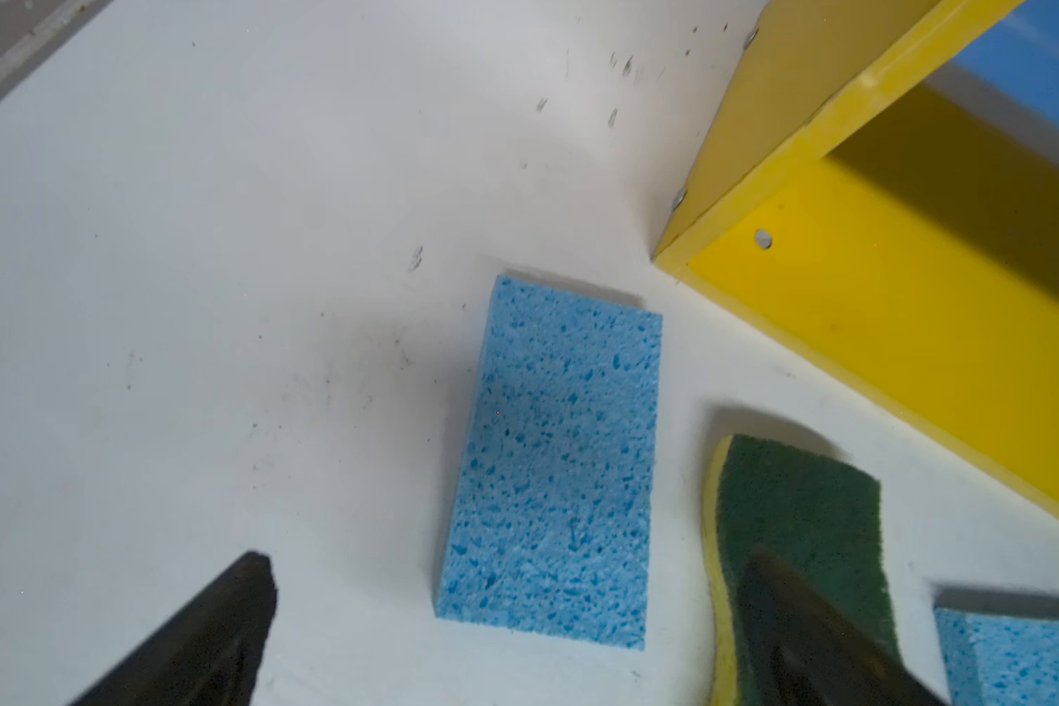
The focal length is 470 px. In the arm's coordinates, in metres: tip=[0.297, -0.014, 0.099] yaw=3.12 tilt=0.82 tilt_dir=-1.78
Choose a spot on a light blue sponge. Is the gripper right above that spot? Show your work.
Light blue sponge: pixel (550, 526)
Where the gripper would land: (459, 529)
Offset right in the picture ≈ 0.034 m
Offset up in the picture ≈ 0.001 m
Picture right, in the arm's axes = (cos(yaw), sin(yaw)) = (cos(3.12), sin(3.12)) = (-1.000, 0.022)
Picture up, in the arm's axes = (-sin(yaw), cos(yaw)) = (-0.022, -1.000)
Move = offset right * picture right + offset up * picture up = 0.034 * (-1.000, 0.022) + 0.001 * (-0.022, -1.000) = (-0.034, 0.000) m
New position = tip + move = (0.297, -0.014) + (-0.034, 0.000) = (0.263, -0.014) m
Distance to move = sqrt((-0.034)^2 + 0.000^2) = 0.034 m
Lined up (within 0.02 m)? 0.034 >= 0.02, so no
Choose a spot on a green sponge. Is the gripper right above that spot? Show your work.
Green sponge: pixel (794, 502)
Where the gripper would land: (459, 529)
Offset right in the picture ≈ 0.133 m
Offset up in the picture ≈ 0.008 m
Picture right, in the arm's axes = (cos(yaw), sin(yaw)) = (cos(3.12), sin(3.12)) = (-1.000, 0.022)
Picture up, in the arm's axes = (-sin(yaw), cos(yaw)) = (-0.022, -1.000)
Move = offset right * picture right + offset up * picture up = 0.133 * (-1.000, 0.022) + 0.008 * (-0.022, -1.000) = (-0.133, -0.005) m
New position = tip + move = (0.297, -0.014) + (-0.133, -0.005) = (0.164, -0.019) m
Distance to move = sqrt((-0.133)^2 + (-0.005)^2) = 0.133 m
Lined up (within 0.02 m)? 0.133 >= 0.02, so no
